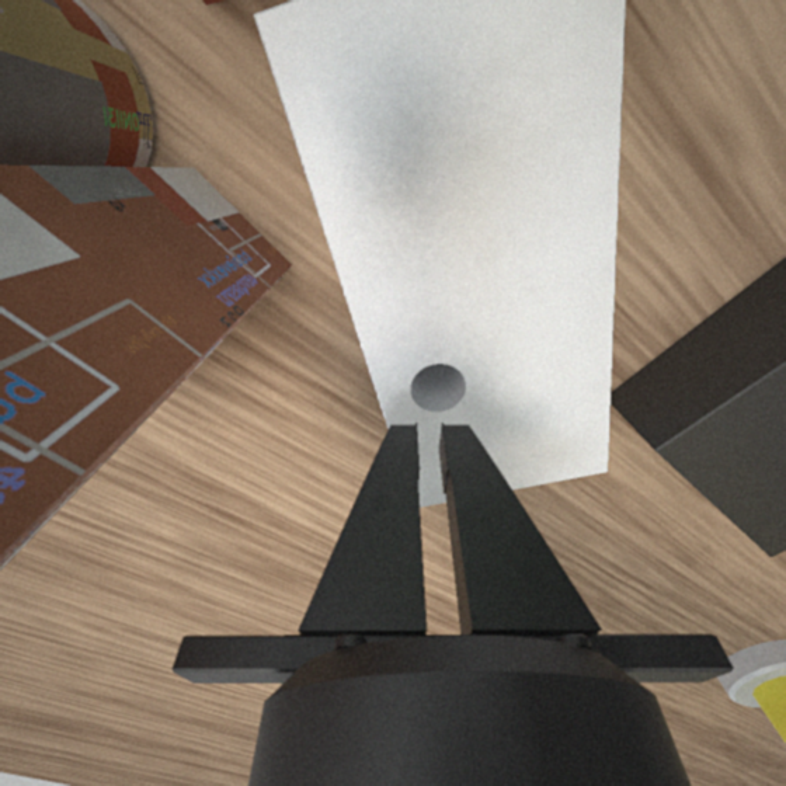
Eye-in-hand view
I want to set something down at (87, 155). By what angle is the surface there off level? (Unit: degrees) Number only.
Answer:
90
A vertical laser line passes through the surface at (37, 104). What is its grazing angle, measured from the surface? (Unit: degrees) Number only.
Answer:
0
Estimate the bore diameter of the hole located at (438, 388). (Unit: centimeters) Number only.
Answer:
2.0
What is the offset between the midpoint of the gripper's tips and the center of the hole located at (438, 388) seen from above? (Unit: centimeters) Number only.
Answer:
0.6
